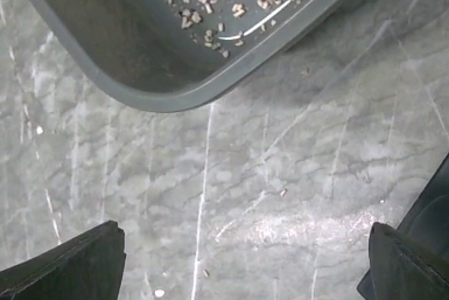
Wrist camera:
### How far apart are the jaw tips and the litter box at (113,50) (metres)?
about 0.122 metres

